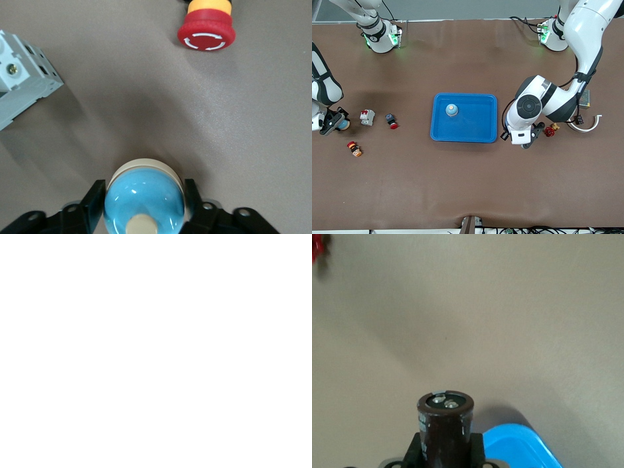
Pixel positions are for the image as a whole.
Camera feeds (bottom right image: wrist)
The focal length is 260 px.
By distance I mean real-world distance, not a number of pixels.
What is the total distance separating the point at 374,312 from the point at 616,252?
254 millimetres

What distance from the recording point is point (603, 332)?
0.27 meters

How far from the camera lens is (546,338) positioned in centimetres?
27.2

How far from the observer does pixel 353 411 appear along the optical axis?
0.30 meters

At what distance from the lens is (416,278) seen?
273mm

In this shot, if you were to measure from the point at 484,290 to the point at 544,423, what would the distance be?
162 millimetres

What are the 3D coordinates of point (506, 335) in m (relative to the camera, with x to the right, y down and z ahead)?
(0.041, -0.017, 0.275)

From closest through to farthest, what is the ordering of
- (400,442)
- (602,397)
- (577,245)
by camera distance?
(577,245)
(602,397)
(400,442)

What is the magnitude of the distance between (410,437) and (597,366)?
8.95 inches

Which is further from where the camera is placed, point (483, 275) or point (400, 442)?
point (400, 442)

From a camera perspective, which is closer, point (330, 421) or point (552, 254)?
point (552, 254)

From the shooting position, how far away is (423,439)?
0.13m

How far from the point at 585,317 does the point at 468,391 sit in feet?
0.48

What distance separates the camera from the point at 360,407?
11.93 inches

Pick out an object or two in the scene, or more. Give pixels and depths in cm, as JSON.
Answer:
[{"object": "dark capacitor", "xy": [445, 452], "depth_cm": 12.6}]

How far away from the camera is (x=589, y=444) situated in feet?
0.94

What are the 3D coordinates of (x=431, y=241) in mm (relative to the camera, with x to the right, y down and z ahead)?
(-37, -112, 265)

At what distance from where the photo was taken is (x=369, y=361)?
0.29 meters
